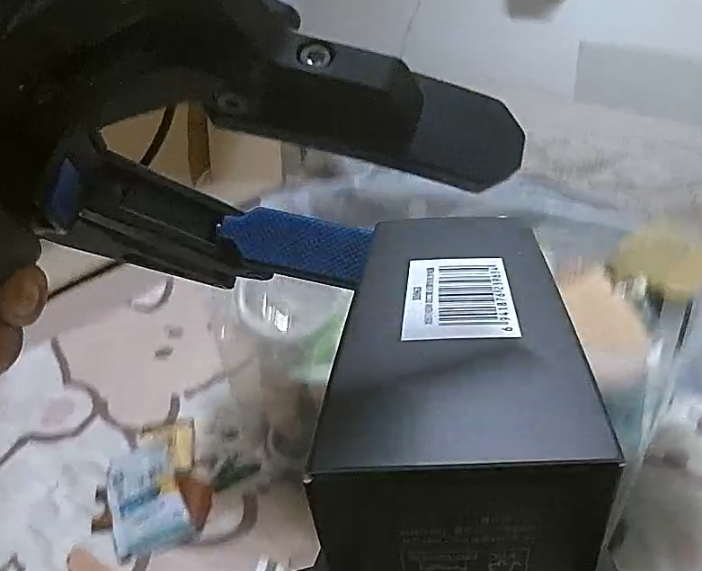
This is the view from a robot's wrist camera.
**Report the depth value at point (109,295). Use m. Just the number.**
0.811

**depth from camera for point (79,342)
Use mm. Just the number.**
642

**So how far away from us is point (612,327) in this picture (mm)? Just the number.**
287

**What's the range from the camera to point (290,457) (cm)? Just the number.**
44.6

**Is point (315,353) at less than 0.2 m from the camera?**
No.

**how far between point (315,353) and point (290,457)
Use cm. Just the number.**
11.8

